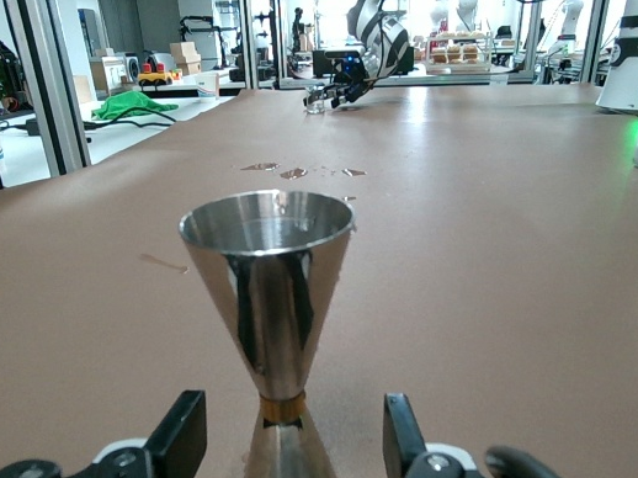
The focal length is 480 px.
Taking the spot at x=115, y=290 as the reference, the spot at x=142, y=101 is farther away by 100.9 cm.
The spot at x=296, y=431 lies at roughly 15.0 cm from the camera.
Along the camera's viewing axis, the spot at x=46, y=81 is 57.6 cm out.
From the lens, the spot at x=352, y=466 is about 19.6 cm away.
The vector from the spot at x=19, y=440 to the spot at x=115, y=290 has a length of 14.5 cm.
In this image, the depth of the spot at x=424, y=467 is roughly 11.0 cm.
